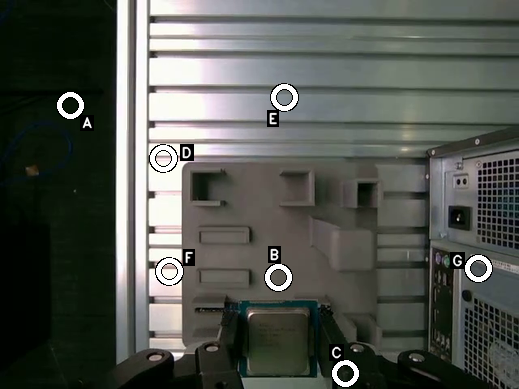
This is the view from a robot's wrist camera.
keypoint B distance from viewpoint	0.357 m
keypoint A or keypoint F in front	Keypoint F
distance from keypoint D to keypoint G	0.330 m
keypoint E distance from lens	0.363 m
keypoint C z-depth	0.093 m
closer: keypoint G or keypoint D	Keypoint G
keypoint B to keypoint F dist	0.124 m
